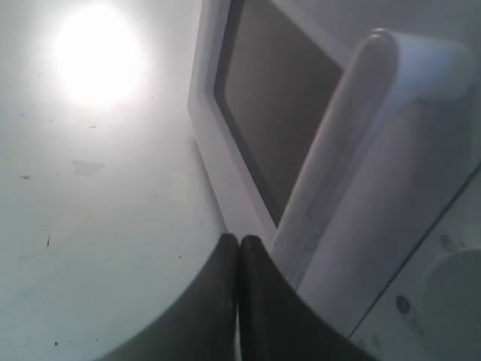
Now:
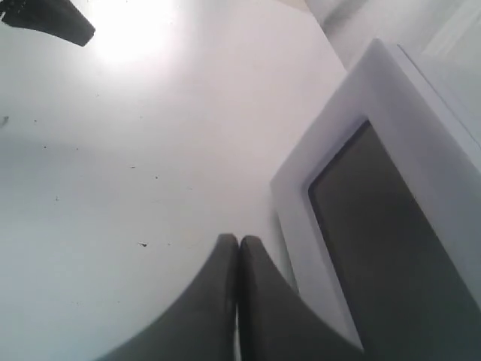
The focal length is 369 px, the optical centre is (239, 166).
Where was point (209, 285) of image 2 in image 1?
on the gripper
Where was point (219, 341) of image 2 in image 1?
on the gripper
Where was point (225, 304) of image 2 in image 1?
on the gripper
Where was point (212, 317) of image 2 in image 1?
on the gripper
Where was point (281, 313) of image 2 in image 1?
on the gripper
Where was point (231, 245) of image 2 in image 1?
on the gripper
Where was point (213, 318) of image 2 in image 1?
on the gripper
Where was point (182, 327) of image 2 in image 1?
on the gripper
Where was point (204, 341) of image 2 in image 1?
on the gripper
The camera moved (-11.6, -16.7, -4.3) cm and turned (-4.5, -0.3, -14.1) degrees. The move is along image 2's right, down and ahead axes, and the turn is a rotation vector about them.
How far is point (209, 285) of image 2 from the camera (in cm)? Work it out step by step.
Match in image 1: it moves with the camera, so can't triangulate
Depth by eye ≈ 8.5 cm
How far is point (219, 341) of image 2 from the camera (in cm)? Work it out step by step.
Match in image 1: it moves with the camera, so can't triangulate
Depth by eye ≈ 6.3 cm
